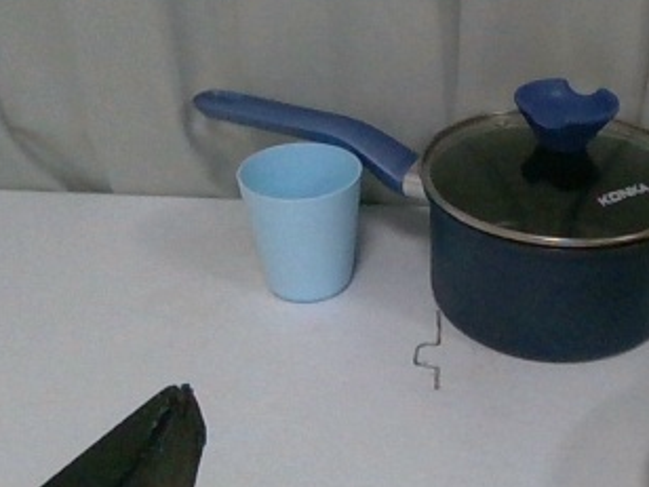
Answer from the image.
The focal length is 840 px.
the blue cup at pixel <312, 220> maximum length	0.102 m
the blue cup at pixel <312, 220> real width	0.064 m
